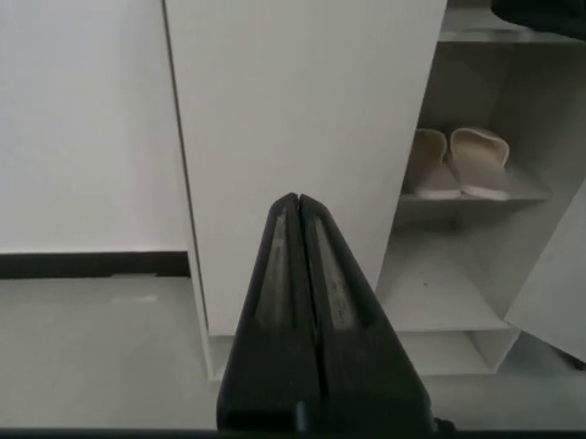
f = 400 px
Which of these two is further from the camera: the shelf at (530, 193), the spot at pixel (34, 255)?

The spot at pixel (34, 255).

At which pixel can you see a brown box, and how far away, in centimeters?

I can't answer that: there isn't a brown box in the photo.

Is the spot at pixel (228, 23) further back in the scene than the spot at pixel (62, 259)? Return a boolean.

False

